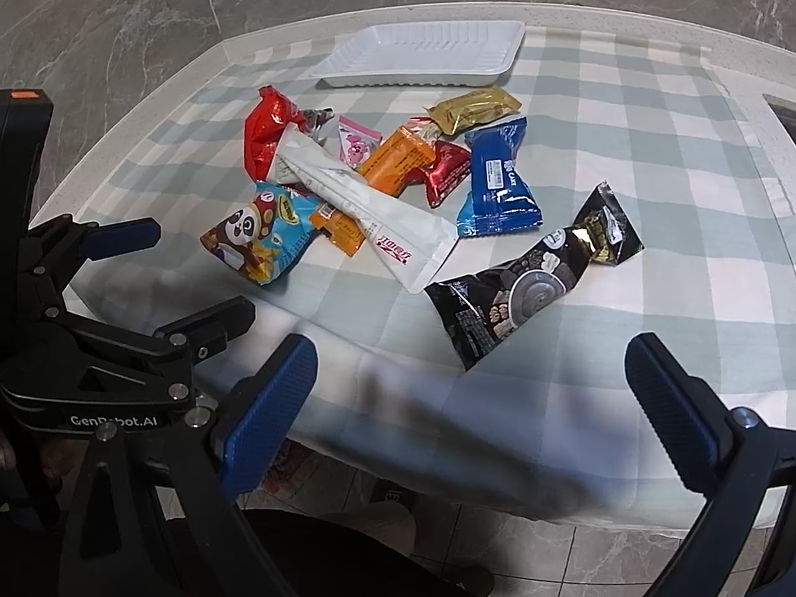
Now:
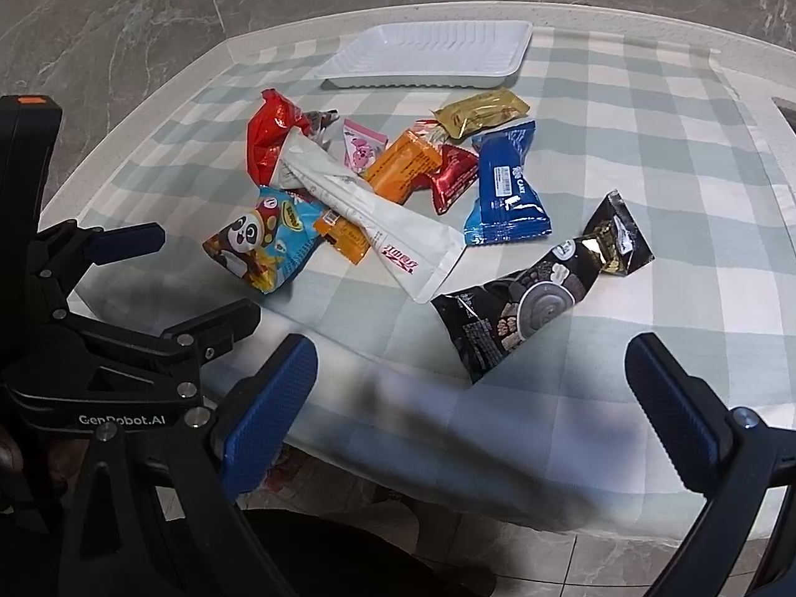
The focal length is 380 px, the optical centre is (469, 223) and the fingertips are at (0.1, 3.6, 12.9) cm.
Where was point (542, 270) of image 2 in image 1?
[533, 259]
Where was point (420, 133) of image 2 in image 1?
[414, 130]
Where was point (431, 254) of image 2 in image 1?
[424, 246]
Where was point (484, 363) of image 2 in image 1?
[477, 350]
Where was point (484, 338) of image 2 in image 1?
[476, 326]
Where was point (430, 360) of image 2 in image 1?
[424, 350]
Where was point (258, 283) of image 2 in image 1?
[254, 275]
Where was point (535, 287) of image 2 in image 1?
[526, 275]
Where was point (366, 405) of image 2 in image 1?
[361, 395]
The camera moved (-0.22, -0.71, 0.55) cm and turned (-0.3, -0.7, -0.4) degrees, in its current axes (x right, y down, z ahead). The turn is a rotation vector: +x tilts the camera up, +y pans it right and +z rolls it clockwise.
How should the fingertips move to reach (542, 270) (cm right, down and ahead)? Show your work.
In image 1: (533, 259)
Lens distortion: too large to triangulate
Depth by eye: about 21.8 cm
Right of the camera = (x - centre x) * depth / focal length = (542 - 469) * 21.8 / 380 = 4.2 cm
Down from the camera = (y - centre y) * depth / focal length = (270 - 223) * 21.8 / 380 = 2.7 cm
Offset = (right, down, depth) - fingertips = (4.2, 2.7, 21.8) - (0.1, 3.6, 12.9) = (4.1, -0.9, 8.9) cm
Between the fingers? no
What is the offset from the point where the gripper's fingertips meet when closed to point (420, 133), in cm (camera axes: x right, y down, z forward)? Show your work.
In image 1: (414, 130)
Lens distortion: small
Corrected for the turn = (414, 130) rotated by (0.3, 0.7, 0.4) degrees = (419, 128)
Shift in y = 128 - 133 = -5 px, too small to triangulate
Depth by eye: about 35.1 cm
Right of the camera: about -4.6 cm
Down from the camera: about -8.6 cm
Offset = (right, down, depth) - fingertips = (-4.6, -8.6, 35.1) - (0.1, 3.6, 12.9) = (-4.7, -12.2, 22.2) cm
Between the fingers? no
